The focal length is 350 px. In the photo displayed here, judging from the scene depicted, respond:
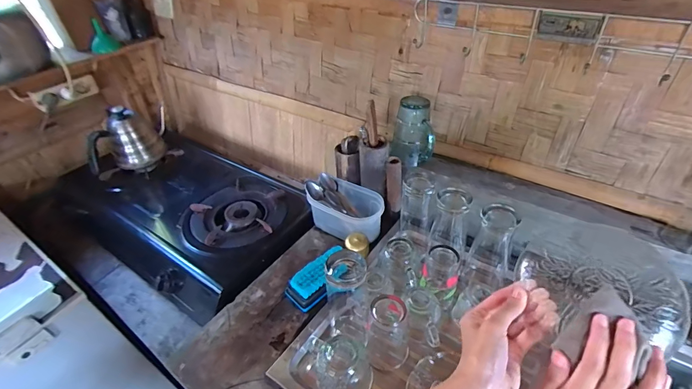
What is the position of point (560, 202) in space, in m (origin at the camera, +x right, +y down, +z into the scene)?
(0.377, 0.013, 0.607)

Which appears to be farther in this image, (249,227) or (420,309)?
(249,227)

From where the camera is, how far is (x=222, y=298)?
0.655 meters

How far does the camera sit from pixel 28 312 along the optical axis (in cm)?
68.6

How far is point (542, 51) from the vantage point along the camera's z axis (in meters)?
0.567

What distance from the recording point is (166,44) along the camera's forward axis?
1141 mm

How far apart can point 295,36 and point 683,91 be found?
741 millimetres

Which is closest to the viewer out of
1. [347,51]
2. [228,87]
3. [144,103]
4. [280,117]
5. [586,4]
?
[586,4]

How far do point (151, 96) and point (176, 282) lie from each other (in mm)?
860

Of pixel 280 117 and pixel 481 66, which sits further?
pixel 280 117

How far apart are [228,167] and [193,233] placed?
0.302 meters

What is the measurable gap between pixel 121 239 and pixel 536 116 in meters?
0.961

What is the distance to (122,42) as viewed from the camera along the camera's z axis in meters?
1.073

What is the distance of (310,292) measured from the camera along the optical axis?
604mm

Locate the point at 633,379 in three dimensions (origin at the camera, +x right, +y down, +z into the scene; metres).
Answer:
(0.241, 0.155, 0.290)

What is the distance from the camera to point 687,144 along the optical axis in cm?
51.5

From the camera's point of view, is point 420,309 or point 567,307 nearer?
point 567,307

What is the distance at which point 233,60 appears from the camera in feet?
3.341

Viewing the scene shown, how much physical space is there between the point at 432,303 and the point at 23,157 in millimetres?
1247

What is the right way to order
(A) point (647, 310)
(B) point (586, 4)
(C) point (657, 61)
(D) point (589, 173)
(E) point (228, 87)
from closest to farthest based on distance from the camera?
(A) point (647, 310) < (B) point (586, 4) < (C) point (657, 61) < (D) point (589, 173) < (E) point (228, 87)

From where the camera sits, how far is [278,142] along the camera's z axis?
3.361 ft

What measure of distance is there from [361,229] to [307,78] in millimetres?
430

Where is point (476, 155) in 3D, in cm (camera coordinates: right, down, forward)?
(26.5, -7.8, 70.3)
